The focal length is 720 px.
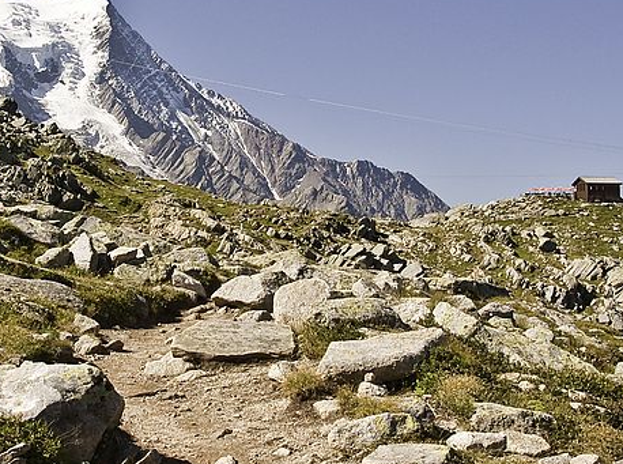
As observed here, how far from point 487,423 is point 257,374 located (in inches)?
217

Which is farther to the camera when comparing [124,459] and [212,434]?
[212,434]

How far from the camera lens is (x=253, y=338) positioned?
1803 centimetres

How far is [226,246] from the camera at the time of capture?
138 feet

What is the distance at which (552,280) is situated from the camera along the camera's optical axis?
224 ft

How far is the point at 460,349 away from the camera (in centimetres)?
1702

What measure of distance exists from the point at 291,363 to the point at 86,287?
10013 millimetres

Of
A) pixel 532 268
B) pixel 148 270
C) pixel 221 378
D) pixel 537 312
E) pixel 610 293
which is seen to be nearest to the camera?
pixel 221 378

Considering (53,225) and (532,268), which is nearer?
(53,225)

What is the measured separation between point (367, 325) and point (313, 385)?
5.01m

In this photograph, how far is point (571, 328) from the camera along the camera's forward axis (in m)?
32.4

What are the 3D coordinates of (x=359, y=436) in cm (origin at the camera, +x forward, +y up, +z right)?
(1244, -357, 83)

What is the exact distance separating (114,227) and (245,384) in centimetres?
2793

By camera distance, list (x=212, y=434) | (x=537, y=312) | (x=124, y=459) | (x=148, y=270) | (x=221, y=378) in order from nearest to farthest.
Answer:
(x=124, y=459)
(x=212, y=434)
(x=221, y=378)
(x=148, y=270)
(x=537, y=312)

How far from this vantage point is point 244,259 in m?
38.9

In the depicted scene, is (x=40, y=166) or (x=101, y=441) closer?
(x=101, y=441)

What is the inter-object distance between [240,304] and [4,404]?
13283 millimetres

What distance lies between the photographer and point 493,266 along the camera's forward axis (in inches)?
3093

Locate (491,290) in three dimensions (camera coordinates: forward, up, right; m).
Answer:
(38.91, -3.18, 9.48)

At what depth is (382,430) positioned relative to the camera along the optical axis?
12427 millimetres

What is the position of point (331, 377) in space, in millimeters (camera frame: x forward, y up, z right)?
(15093, -3089, 396)

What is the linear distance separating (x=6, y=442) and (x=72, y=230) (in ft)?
90.2

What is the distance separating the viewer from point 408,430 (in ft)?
40.7
